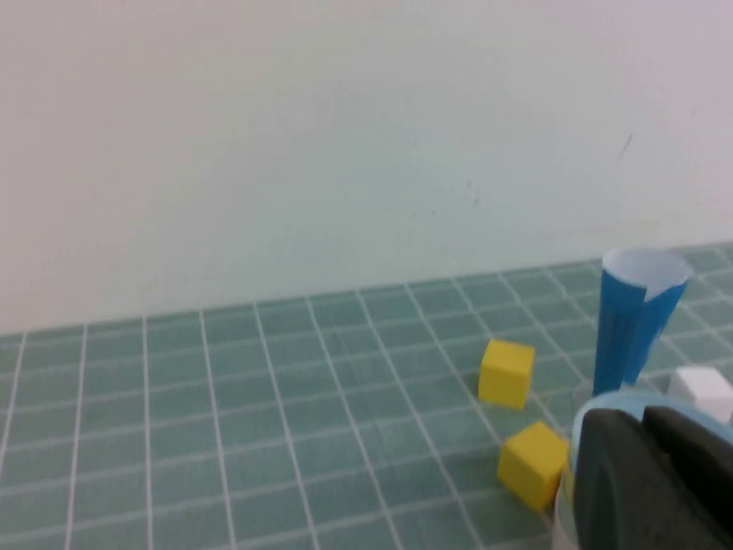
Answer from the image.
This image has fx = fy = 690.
Measured from the camera, is pixel [273, 232] farther than pixel [203, 453]?

Yes

Looking at this photo, what's the depth of pixel [5, 343]?

0.610 m

Give me the depth of pixel [682, 345].

0.627 m

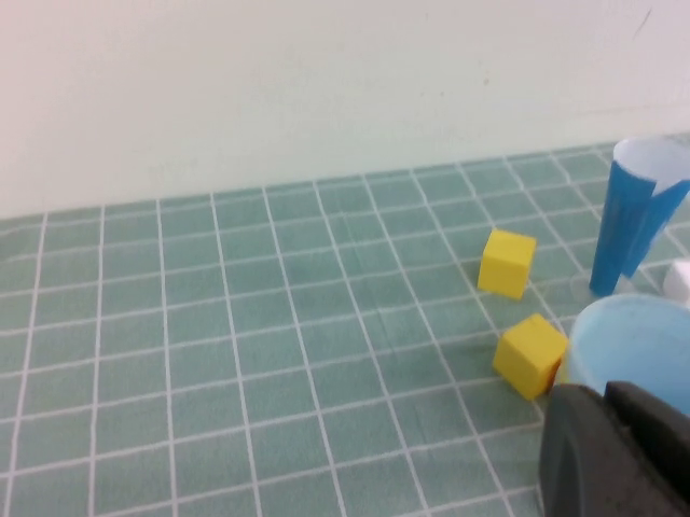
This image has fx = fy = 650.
Measured from the camera, is pixel [516, 121] farther than pixel [97, 24]?

Yes

Looking at this photo, what's the depth of pixel [90, 336]?

0.503 m

Give me the depth of pixel [148, 400].

0.460 m

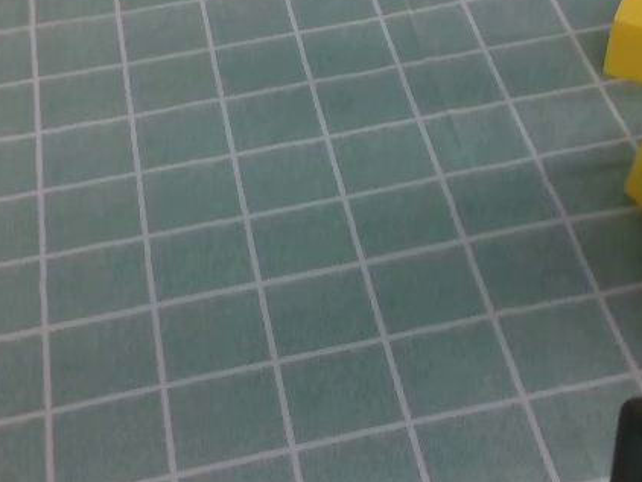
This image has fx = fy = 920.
Measured from the camera, is pixel [99, 128] farther than pixel [409, 324]?

Yes

Looking at this photo, what's the depth of pixel [531, 231]?

0.438 m

Give me the depth of pixel [232, 161].

0.479 m

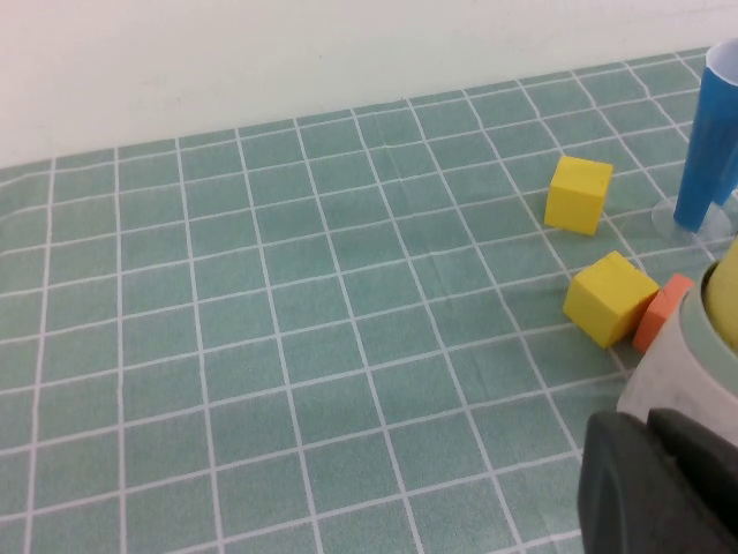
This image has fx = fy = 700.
Measured from the camera, is pixel [459, 525] farther than pixel [157, 151]?

No

Looking at this photo, what's the depth of pixel [217, 522]?

0.372 m

Give me the depth of pixel [156, 59].

0.550 m

